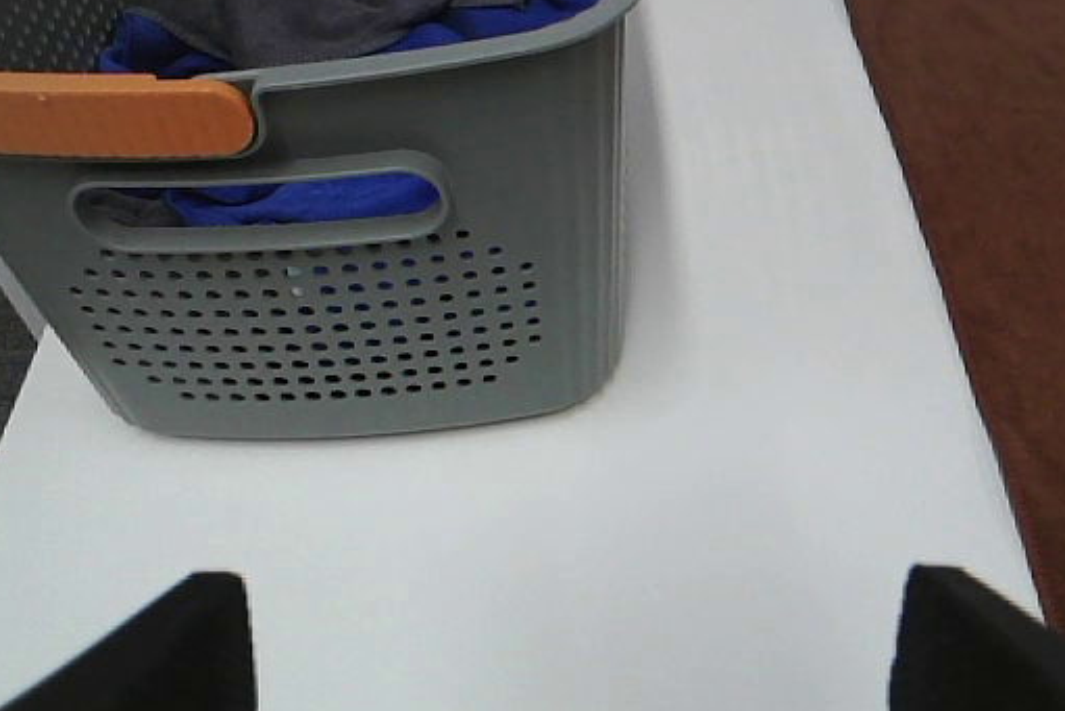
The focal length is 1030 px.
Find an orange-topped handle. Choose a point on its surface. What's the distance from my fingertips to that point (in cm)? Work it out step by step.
Where the fingertips would meet: at (570, 642), depth ≈ 12.1 cm
Orange-topped handle: at (78, 115), depth ≈ 29.6 cm
Ahead = object depth - fingertip depth = 29.6 - 12.1 = 17.5 cm
Right of the fingertips ≈ -14.1 cm
Down from the fingertips ≈ -10.5 cm
Straight-line distance = sqrt(ahead^2 + right^2 + down^2) = sqrt(17.5^2 + (-14.1)^2 + (-10.5)^2) = 24.8 cm
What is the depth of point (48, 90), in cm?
29.2
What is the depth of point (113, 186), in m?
0.32
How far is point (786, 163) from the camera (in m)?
0.55
